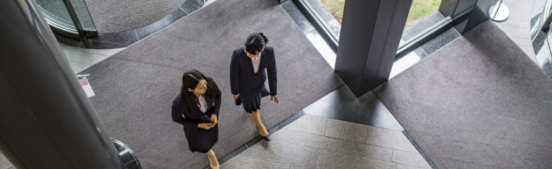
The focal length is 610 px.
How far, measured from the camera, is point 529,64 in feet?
22.6

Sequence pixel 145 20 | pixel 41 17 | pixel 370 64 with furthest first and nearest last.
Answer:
1. pixel 145 20
2. pixel 370 64
3. pixel 41 17

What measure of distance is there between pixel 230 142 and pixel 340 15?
2068mm

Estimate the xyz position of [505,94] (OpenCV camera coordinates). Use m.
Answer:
(2.52, 0.11, 6.64)

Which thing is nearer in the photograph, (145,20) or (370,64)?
(370,64)

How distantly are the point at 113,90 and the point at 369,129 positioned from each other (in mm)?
2819

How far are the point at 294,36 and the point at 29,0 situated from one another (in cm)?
476

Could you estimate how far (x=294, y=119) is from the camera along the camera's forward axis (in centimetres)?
645

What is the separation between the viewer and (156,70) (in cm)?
682

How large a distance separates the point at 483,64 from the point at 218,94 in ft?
10.9

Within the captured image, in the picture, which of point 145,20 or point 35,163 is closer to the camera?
point 35,163

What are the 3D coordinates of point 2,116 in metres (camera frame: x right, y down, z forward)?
(-1.23, 0.14, 2.71)

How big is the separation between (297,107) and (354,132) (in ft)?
2.18

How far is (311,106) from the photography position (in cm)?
655

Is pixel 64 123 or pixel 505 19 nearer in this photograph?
pixel 64 123

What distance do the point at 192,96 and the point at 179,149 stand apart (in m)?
1.43

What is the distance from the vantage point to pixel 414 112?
6.54 meters

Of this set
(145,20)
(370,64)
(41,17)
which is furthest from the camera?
(145,20)

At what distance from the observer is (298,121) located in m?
6.43

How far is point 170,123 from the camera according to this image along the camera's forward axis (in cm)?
638

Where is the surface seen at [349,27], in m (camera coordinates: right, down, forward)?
(0.72, -0.56, 5.87)

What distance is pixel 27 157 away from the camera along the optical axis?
314cm

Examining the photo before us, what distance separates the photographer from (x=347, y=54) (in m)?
6.31
